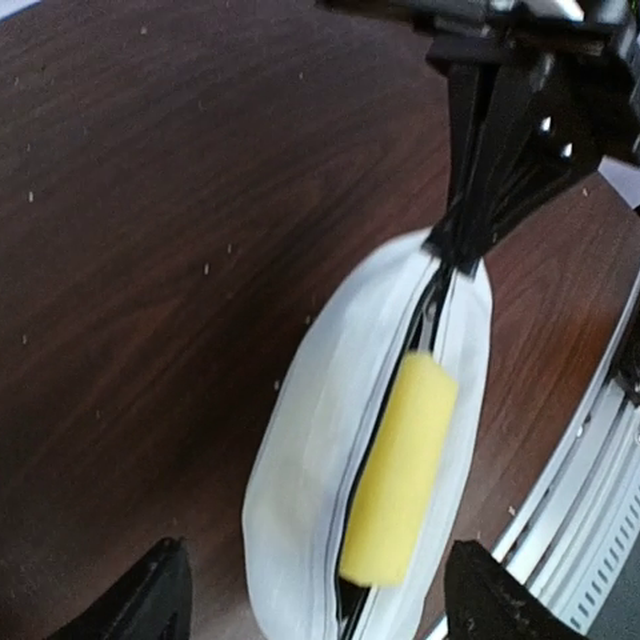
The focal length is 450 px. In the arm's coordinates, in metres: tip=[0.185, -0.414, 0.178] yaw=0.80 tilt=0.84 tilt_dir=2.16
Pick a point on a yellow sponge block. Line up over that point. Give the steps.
Yellow sponge block: at (399, 476)
Where the gripper would land: (276, 544)
Offset right in the image ≈ 0.041 m
Offset up in the image ≈ 0.026 m
Image right, in the arm's axes = (cos(yaw), sin(yaw)) = (cos(0.80), sin(0.80)) = (0.697, 0.717)
Image up, in the arm's axes = (-sin(yaw), cos(yaw)) = (-0.717, 0.697)
Move = offset right × image right + offset up × image up = 0.041 × (0.697, 0.717) + 0.026 × (-0.717, 0.697) = (0.010, 0.048) m
Goal = tip + move = (0.185, -0.414) + (0.010, 0.048) = (0.195, -0.366) m
Length of the move = √(0.010² + 0.048²) = 0.049 m
Lined up before the move (within 0.02 m)? 0.049 ≥ 0.02, so no
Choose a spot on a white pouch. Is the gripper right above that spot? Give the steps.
White pouch: at (319, 434)
Where the gripper would land: (276, 544)
Offset right in the image ≈ 0.013 m
Offset up in the image ≈ 0.042 m
Image right, in the arm's axes = (cos(yaw), sin(yaw)) = (cos(0.80), sin(0.80)) = (0.697, 0.717)
Image up, in the arm's axes = (-sin(yaw), cos(yaw)) = (-0.717, 0.697)
Move = offset right × image right + offset up × image up = 0.013 × (0.697, 0.717) + 0.042 × (-0.717, 0.697) = (-0.021, 0.039) m
Goal = tip + move = (0.185, -0.414) + (-0.021, 0.039) = (0.164, -0.375) m
Length of the move = √((-0.021)² + 0.039²) = 0.044 m
Lined up (within 0.02 m)? 0.044 ≥ 0.02, so no
